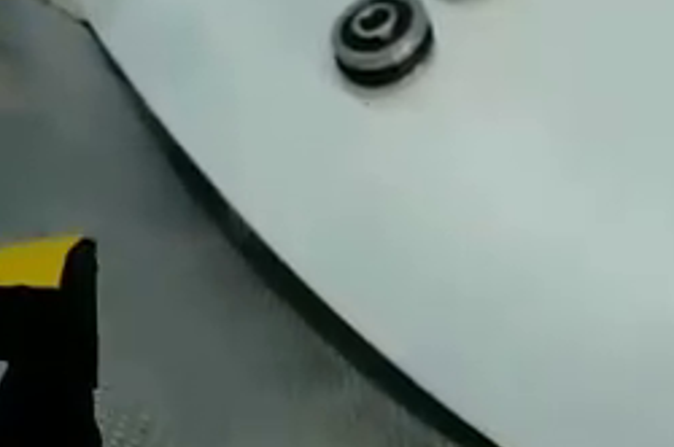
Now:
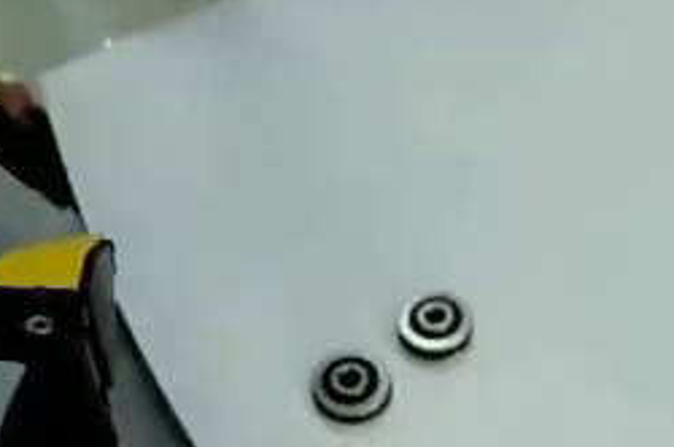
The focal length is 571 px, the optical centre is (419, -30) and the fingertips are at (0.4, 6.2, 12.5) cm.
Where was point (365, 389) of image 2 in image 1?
[395, 28]
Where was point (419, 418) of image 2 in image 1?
[460, 57]
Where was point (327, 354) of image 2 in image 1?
[348, 6]
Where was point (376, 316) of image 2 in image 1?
out of view
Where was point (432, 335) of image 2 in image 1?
out of view
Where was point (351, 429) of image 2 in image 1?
[382, 88]
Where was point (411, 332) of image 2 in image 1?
out of view
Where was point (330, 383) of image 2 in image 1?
[353, 32]
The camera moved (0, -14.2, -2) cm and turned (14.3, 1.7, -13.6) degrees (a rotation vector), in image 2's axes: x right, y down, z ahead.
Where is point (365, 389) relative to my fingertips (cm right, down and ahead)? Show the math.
In image 1: (395, 28)
Lens distortion: too large to triangulate
Depth by eye: about 23.5 cm
Right of the camera: about -2.8 cm
Down from the camera: about 21.6 cm
From the fingertips = (right, down, depth) - fingertips = (-2.8, 21.6, 23.5) - (0.4, 6.2, 12.5) = (-3.2, 15.4, 11.0) cm
Would closing now pinch that exact spot? no
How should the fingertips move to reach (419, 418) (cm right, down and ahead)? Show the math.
In image 1: (460, 57)
Lens distortion: too large to triangulate
Depth by eye: about 23.2 cm
Right of the camera: about 0.0 cm
Down from the camera: about 23.6 cm
From the fingertips = (right, down, depth) - fingertips = (0.0, 23.6, 23.2) - (0.4, 6.2, 12.5) = (-0.4, 17.4, 10.7) cm
Would closing now pinch that exact spot? no
